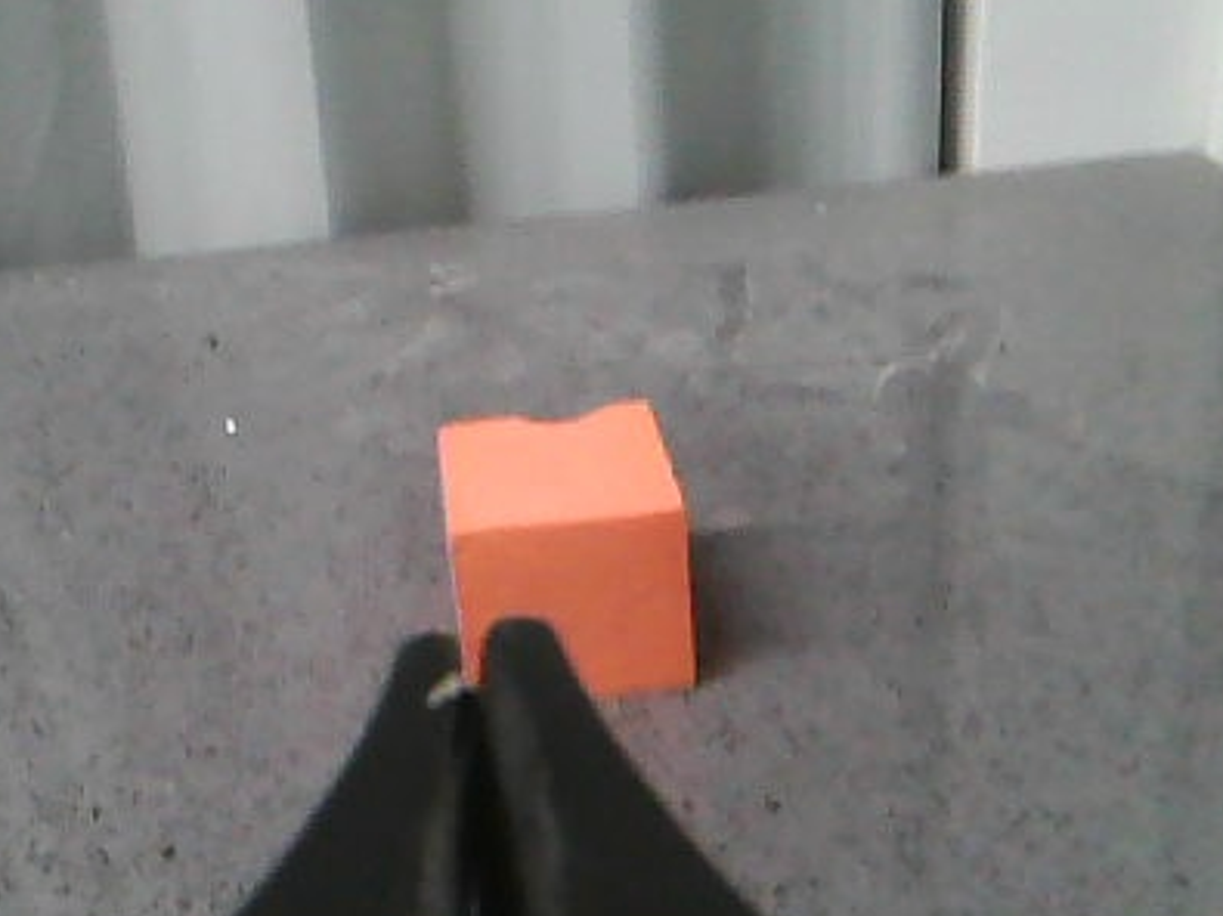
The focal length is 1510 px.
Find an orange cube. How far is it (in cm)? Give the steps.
Position in the image: (565, 515)
Endpoints: (454, 569), (685, 540)
Apparent size = √((685 − 454)² + (569 − 540)²) = 233 px
True size ≈ 5.9 cm
Distance from the camera = focal length × true size ÷ apparent size = 1510 × 5.9 ÷ 233 = 38.2 cm
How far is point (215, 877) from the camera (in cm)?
36.5
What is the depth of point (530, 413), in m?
0.55
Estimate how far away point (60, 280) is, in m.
0.74
